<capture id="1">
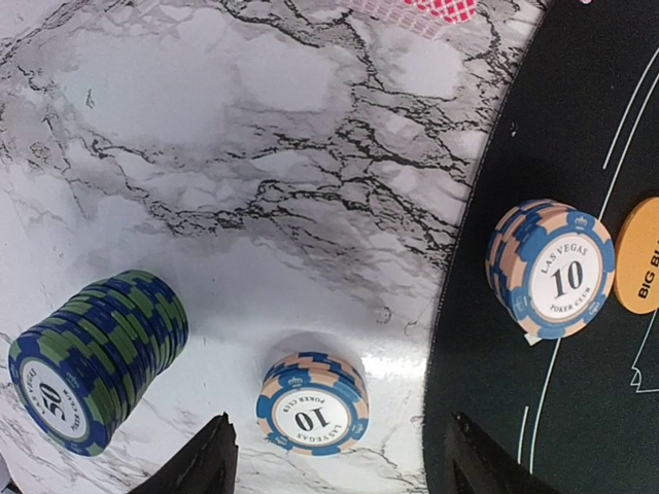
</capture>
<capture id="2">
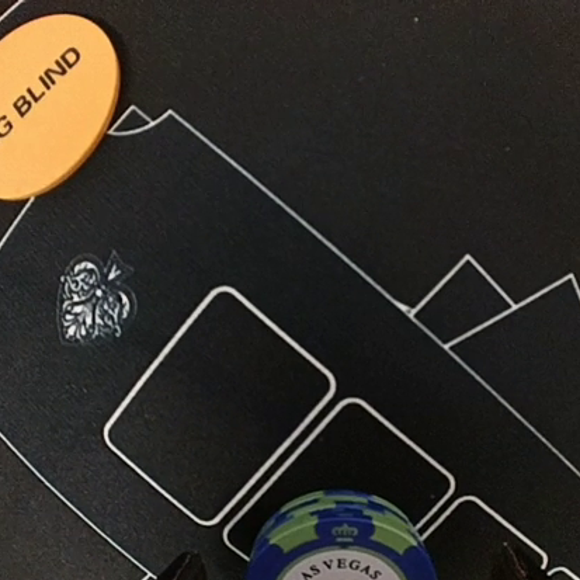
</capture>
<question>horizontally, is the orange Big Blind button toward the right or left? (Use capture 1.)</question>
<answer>Right.</answer>
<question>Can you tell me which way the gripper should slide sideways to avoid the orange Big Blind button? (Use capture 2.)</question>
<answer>Right.</answer>
